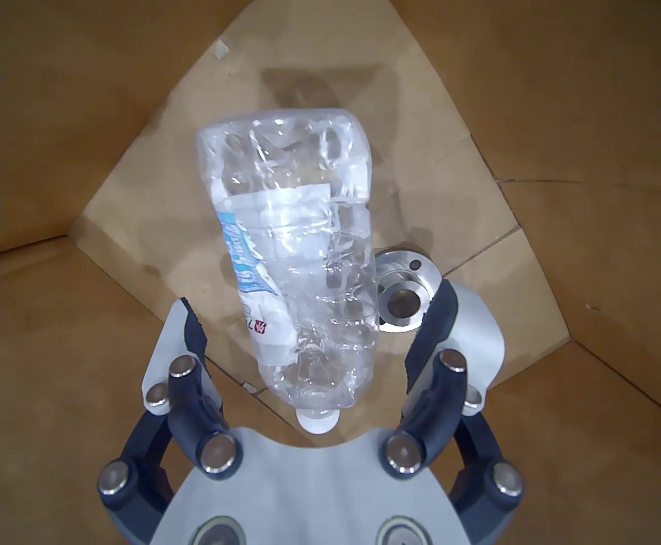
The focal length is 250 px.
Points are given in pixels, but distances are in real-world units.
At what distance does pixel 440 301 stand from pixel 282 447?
0.073 meters

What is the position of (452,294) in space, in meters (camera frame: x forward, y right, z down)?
(0.094, 0.047, 0.008)

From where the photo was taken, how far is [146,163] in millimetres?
136

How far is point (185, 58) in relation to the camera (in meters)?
0.109

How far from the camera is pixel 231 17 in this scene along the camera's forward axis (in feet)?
0.352

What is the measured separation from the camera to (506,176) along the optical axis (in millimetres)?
123

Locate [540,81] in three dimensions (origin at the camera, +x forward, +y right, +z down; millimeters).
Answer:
(70, 67, -60)

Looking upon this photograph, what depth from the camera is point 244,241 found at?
92mm

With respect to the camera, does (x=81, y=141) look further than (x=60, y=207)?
No

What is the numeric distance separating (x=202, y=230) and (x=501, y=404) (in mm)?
236

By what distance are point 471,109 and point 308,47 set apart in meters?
0.085

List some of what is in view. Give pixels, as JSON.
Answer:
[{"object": "crushed clear bottle", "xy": [289, 231]}]

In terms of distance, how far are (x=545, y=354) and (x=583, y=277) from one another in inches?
3.56

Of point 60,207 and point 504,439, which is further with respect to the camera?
point 504,439

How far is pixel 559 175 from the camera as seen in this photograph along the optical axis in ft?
0.299

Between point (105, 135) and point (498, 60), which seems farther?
point (105, 135)

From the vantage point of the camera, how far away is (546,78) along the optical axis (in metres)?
0.068

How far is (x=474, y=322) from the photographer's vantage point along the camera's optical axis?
87 millimetres
